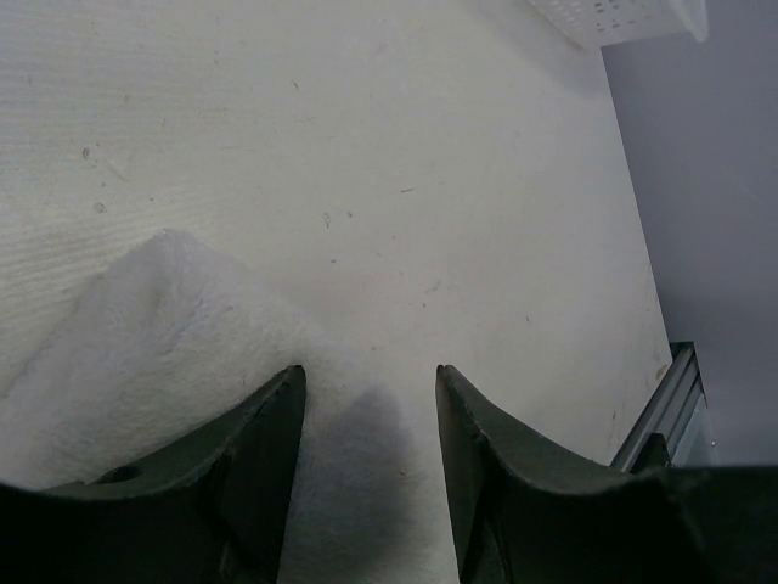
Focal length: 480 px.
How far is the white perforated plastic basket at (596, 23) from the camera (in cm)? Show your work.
True size ~ 13.5 cm
Edge pixels: (553, 23), (706, 23)
Size in the image = 706 - 553 = 153 px
Depth = focal length * true size / size in the image = 480 * 13.5 / 153 = 42.4 cm
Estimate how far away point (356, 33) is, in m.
0.258
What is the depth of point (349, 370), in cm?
22.0
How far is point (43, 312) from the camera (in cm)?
14.6
